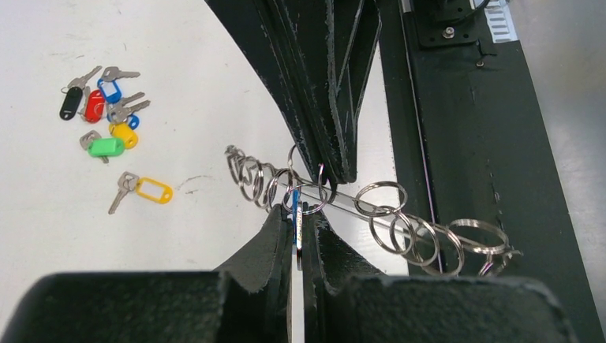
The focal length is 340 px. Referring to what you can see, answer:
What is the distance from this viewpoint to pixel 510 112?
14.91 inches

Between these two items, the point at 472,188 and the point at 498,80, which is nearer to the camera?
the point at 472,188

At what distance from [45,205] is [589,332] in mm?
592

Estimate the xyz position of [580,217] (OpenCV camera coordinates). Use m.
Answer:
(0.279, 0.046, 0.338)

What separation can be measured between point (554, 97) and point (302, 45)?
1.277 ft

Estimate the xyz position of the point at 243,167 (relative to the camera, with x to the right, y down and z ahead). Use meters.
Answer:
(-0.068, -0.004, 0.392)

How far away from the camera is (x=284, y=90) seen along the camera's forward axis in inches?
4.99

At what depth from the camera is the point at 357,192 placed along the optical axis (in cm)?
37.2

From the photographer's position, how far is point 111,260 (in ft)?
1.248

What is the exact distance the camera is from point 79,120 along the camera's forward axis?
0.443m

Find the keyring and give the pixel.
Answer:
(382, 197)

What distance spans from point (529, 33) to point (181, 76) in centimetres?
43.8

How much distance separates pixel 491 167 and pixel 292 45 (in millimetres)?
322

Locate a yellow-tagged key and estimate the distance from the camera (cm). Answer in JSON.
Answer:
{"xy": [144, 188], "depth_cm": 40.2}

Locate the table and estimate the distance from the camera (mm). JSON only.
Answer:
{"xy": [30, 240], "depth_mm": 399}

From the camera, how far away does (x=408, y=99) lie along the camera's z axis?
40.6 cm

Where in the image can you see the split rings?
(409, 231)

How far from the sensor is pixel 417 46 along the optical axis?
419 mm

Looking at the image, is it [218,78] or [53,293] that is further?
[218,78]

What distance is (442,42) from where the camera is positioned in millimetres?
411
